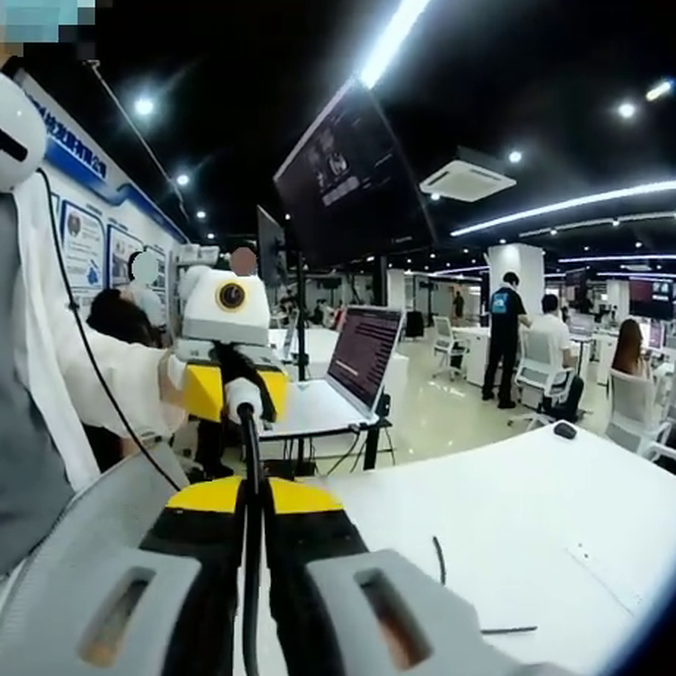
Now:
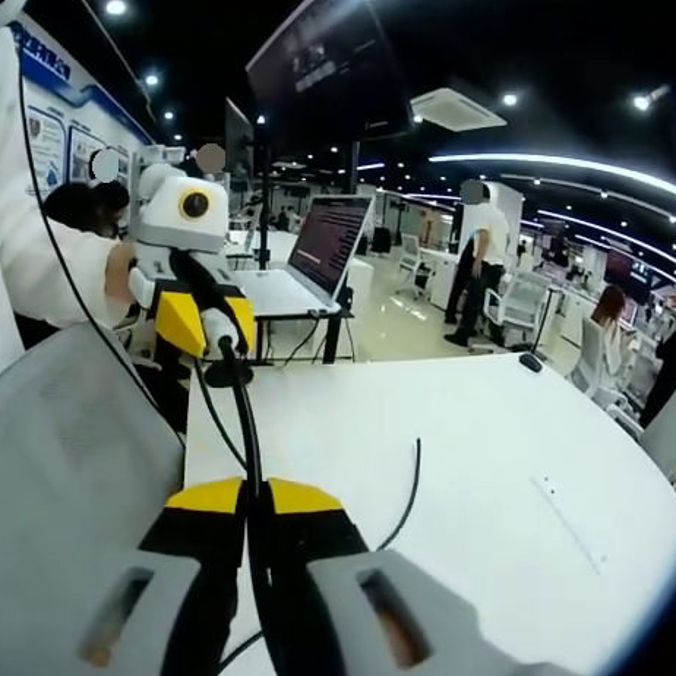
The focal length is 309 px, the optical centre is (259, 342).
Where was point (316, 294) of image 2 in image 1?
[356, 407]
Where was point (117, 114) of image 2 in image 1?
[152, 213]
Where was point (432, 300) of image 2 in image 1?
[468, 379]
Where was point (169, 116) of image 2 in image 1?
[201, 215]
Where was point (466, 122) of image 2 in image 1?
[479, 190]
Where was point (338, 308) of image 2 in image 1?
[377, 418]
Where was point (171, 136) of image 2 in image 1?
[205, 235]
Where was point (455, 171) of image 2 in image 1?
[476, 241]
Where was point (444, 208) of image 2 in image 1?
[470, 280]
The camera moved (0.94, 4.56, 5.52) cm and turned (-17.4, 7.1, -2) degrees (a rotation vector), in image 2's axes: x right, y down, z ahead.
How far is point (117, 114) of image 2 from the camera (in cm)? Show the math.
Match in image 1: (152, 213)
Lens distortion: too large to triangulate
Estimated depth ≈ 243.0 cm
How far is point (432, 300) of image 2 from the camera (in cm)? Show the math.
Match in image 1: (468, 379)
Lens distortion: too large to triangulate
Estimated depth ≈ 376.8 cm
